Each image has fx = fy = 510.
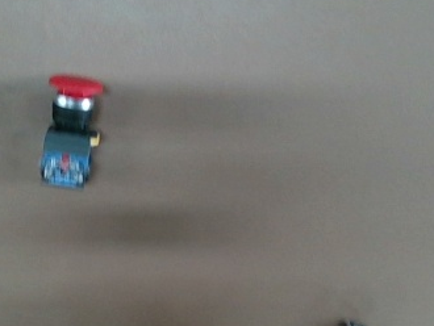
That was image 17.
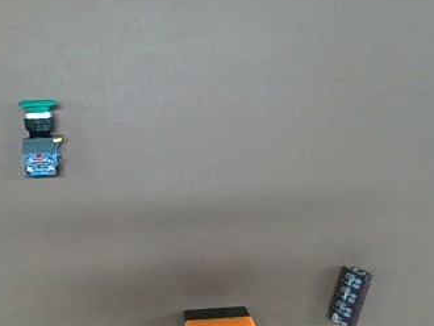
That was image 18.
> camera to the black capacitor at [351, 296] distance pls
approximately 563 mm
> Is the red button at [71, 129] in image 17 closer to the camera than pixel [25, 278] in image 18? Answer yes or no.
yes
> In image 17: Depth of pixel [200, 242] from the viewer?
approximately 418 mm
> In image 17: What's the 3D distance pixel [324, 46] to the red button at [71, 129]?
approximately 196 mm
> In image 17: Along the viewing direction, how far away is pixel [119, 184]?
approximately 397 mm
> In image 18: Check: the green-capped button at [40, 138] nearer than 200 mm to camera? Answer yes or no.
no
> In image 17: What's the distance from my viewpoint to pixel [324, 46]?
approximately 394 mm
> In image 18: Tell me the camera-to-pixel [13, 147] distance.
approximately 528 mm
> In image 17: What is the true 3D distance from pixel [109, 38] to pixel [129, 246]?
approximately 164 mm
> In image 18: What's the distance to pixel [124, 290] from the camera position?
approximately 555 mm
